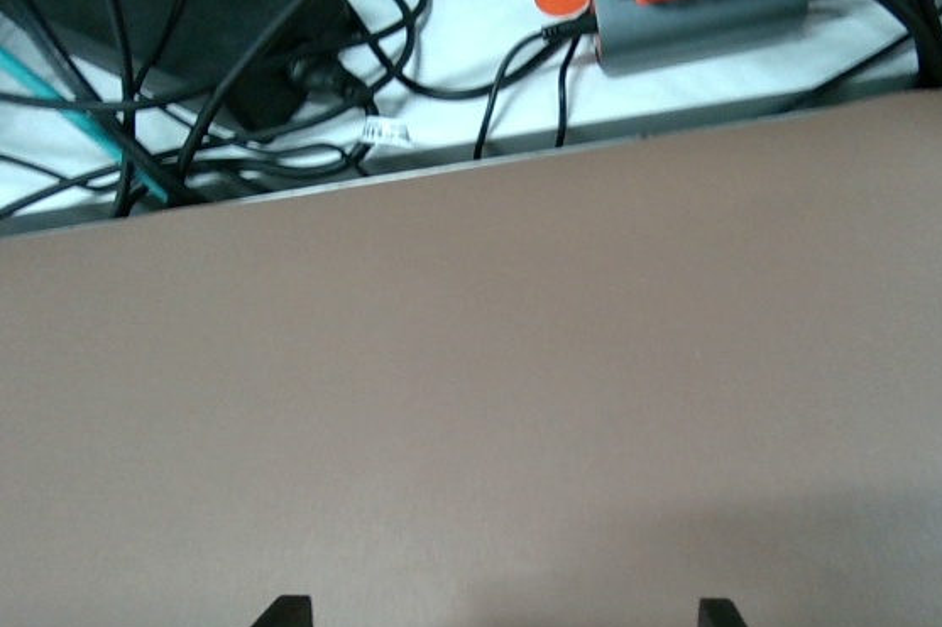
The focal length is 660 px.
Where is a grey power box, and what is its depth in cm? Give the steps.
Location: (640, 36)
Edge pixels: (597, 22), (802, 22)
Apparent size = 802 - 597 = 205 px
True size ~ 9.4 cm
Distance from the camera = focal length * true size / apparent size = 660 * 9.4 / 205 = 30.3 cm
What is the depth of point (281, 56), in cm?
30.1
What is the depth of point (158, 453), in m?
0.270
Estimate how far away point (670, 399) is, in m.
0.252
